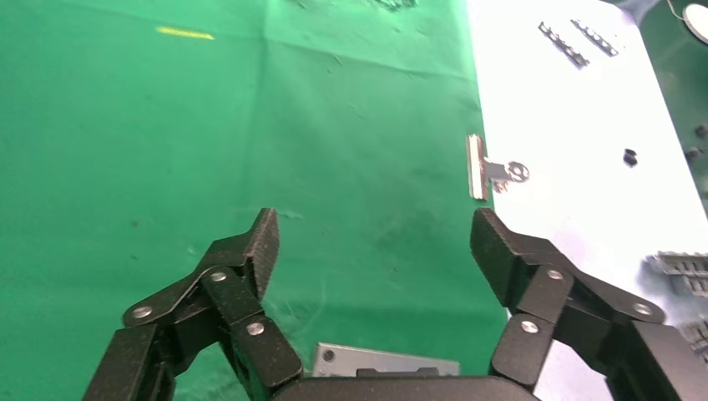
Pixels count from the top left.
Operator: Tell me the distance from the viewpoint to the surface at (x=388, y=223). In metres, please. A rough figure will do.
Robot: approximately 0.34 m
Operator: Find the distance between the surface at (x=104, y=261) and the camera. In metres, please. A rough figure will do.
Robot: approximately 0.27 m
Operator: How much distance separates the camera from the surface at (x=422, y=291) (metres)? A rough figure will do.
Robot: approximately 0.31 m
Operator: So how far away from us is the surface at (x=103, y=338) in this picture (metres)? A rough figure will do.
Robot: approximately 0.25 m
Operator: What distance separates the surface at (x=22, y=56) from the camera (metres)? A rough figure will do.
Robot: approximately 0.32 m
Operator: need distance the surface at (x=122, y=35) to the surface at (x=104, y=261)
In metres, please. A rough figure will do.
Robot: approximately 0.22 m
Operator: Depth reading at the surface at (x=122, y=35) (metres)? A rough figure will do.
Robot: approximately 0.35 m
Operator: Could you estimate how far the surface at (x=350, y=55) is from the camera (metres)? A rough figure will do.
Robot: approximately 0.41 m
